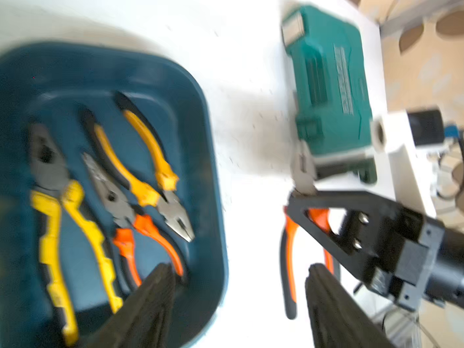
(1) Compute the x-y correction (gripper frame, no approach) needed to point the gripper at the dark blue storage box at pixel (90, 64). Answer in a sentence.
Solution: The gripper should go 130 mm to the left and 62 mm up.
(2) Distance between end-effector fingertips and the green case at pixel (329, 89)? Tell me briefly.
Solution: roughly 351 mm
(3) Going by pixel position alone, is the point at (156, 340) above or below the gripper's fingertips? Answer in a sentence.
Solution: The point at (156, 340) appears below the gripper's fingertips in the photo.
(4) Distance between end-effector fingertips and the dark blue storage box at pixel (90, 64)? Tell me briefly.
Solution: roughly 200 mm
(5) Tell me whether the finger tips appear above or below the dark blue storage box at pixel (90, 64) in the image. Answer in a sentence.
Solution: The finger tips appear below the dark blue storage box at pixel (90, 64) in the image.
